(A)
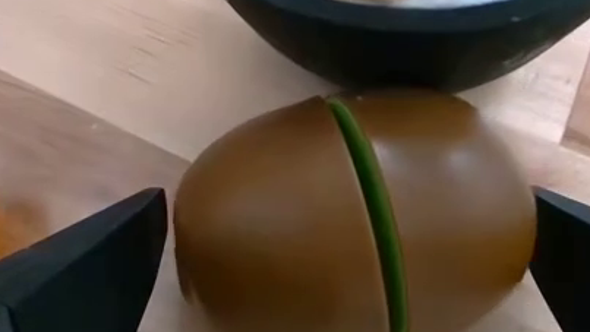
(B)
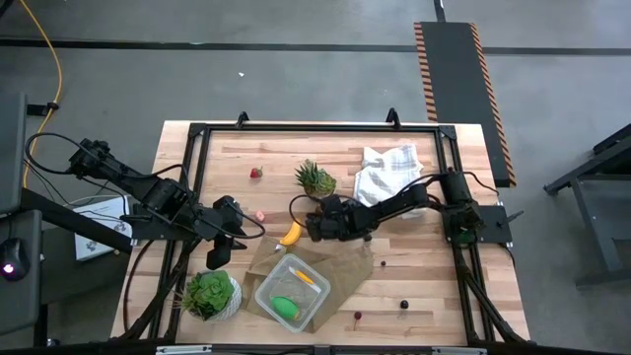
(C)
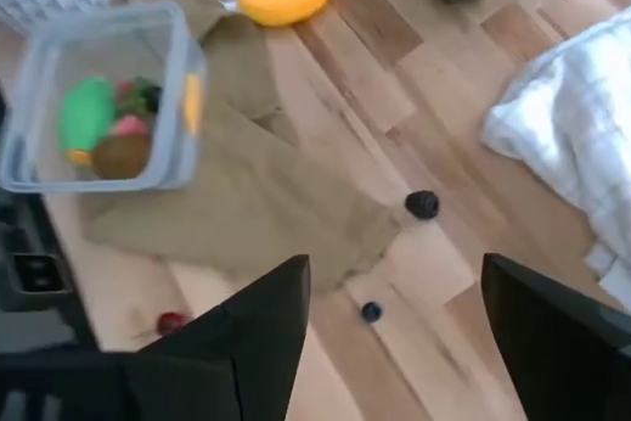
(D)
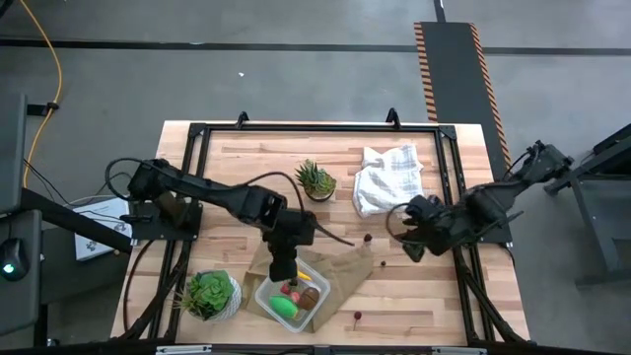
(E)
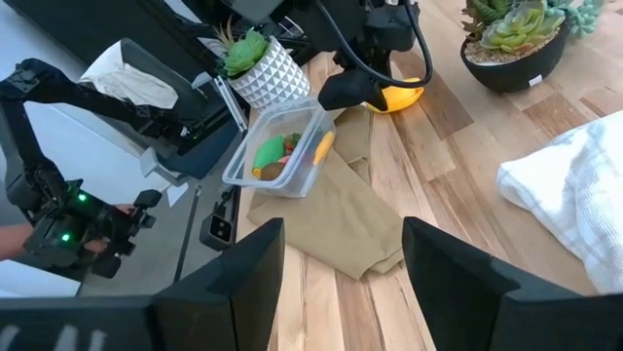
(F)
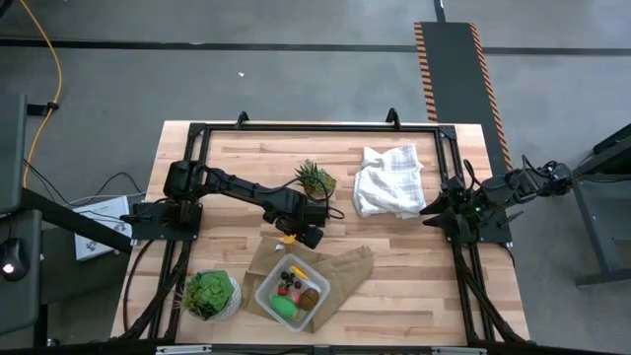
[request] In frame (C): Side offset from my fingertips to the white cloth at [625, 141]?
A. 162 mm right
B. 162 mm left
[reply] A
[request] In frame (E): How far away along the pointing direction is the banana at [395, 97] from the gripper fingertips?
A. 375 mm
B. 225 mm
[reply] A
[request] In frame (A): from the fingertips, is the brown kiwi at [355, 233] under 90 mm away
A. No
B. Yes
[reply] B
